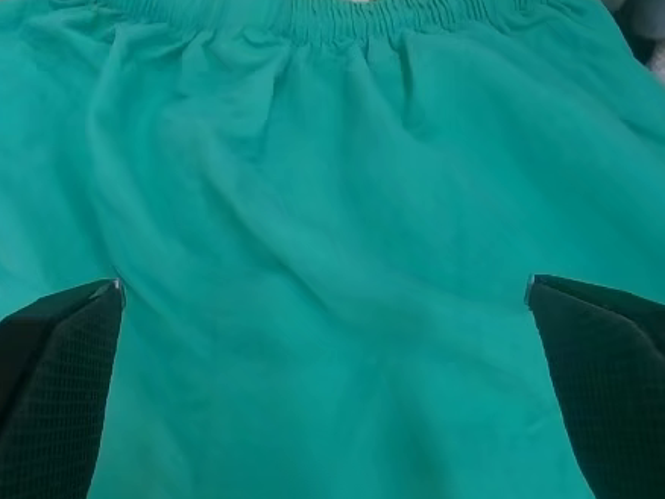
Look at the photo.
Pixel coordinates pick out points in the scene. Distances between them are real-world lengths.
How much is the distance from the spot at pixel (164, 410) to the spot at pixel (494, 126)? 14.6 cm
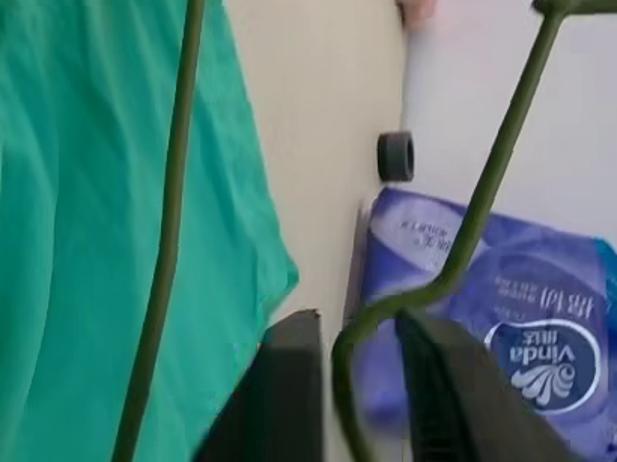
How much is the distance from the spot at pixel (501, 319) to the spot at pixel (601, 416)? 13.1 cm
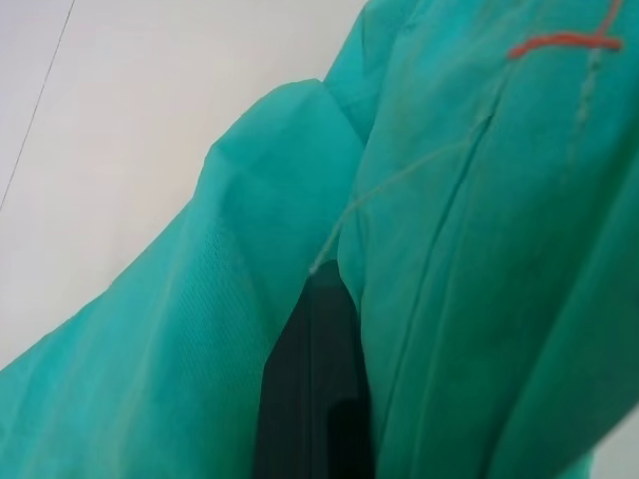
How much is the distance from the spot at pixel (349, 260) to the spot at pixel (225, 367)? 3.1 cm
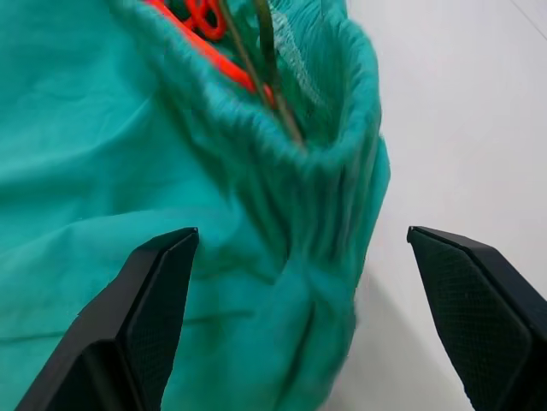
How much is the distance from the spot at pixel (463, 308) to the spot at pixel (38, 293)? 12.4 cm
